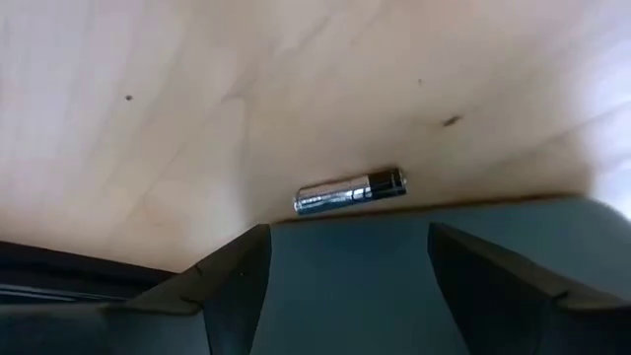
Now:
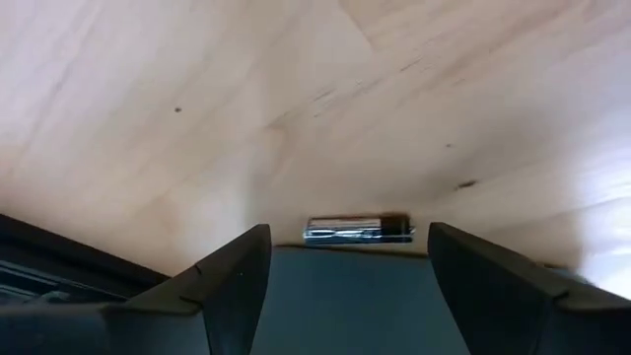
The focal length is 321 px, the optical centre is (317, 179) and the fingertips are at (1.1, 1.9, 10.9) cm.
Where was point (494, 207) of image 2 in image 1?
[486, 141]
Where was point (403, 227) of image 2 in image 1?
[393, 180]
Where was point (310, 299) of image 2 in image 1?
[312, 269]
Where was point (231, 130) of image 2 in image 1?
[190, 109]
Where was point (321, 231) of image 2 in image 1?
[311, 199]
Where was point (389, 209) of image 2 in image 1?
[376, 163]
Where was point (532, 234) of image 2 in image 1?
[532, 163]
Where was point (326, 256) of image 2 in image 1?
[321, 225]
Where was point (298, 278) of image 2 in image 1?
[298, 251]
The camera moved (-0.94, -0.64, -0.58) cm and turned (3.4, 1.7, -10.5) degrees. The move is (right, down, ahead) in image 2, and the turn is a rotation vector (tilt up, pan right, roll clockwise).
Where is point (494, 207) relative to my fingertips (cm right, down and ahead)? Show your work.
In image 1: (486, 141)
Lens distortion: small
Without the rotation = (486, 141) rotated by (-3.4, -1.7, 10.5) degrees = (476, 190)
Disparity in x = 476 − 494 = -18 px
Pixels from centre = 476 − 317 = 159 px
Depth = (focal length × move right − pixels from centre × move ahead) ÷ disparity = (321 × (-0.94) − 159 × (-0.58)) ÷ (-18) = (-301.74 − (-92.22)) ÷ (-18) = -209.52 ÷ (-18) = 11.6 cm
Right of the camera = (x − centre x) × depth ÷ focal length = (494 − 317) × 11.6 ÷ 321 = 6.4 cm
Down from the camera = (y − centre y) × depth ÷ focal length = (207 − 179) × 11.6 ÷ 321 = 1.0 cm
Offset = (right, down, depth) − fingertips = (6.4, 1.0, 11.6) − (1.1, 1.9, 10.9) = (5.3, -0.9, 0.7) cm
Between the fingers? no
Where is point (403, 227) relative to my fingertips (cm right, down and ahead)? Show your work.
In image 1: (393, 180)
Lens distortion: small
Without the rotation = (393, 180) rotated by (-3.4, -1.7, 10.5) degrees = (380, 212)
Disparity in x = 380 − 403 = -23 px
Pixels from centre = 380 − 317 = 63 px
Depth = (focal length × move right − pixels from centre × move ahead) ÷ disparity = (321 × (-0.94) − 63 × (-0.58)) ÷ (-23) = (-301.74 − (-36.54)) ÷ (-23) = -265.2 ÷ (-23) = 11.5 cm
Right of the camera = (x − centre x) × depth ÷ focal length = (403 − 317) × 11.5 ÷ 321 = 3.1 cm
Down from the camera = (y − centre y) × depth ÷ focal length = (227 − 179) × 11.5 ÷ 321 = 1.7 cm
Offset = (right, down, depth) − fingertips = (3.1, 1.7, 11.5) − (1.1, 1.9, 10.9) = (2.0, -0.2, 0.6) cm
Between the fingers? maybe
